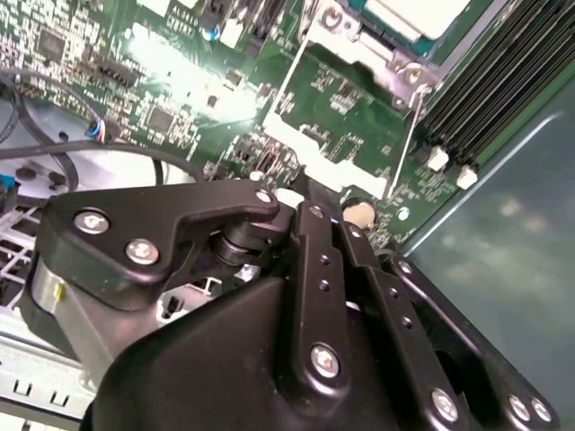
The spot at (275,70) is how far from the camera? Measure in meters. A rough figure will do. 0.17 meters.
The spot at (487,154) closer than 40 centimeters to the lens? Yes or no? Yes.
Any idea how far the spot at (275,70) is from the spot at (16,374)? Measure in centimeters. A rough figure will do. 20 centimeters.
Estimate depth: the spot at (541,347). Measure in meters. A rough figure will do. 0.24 meters.
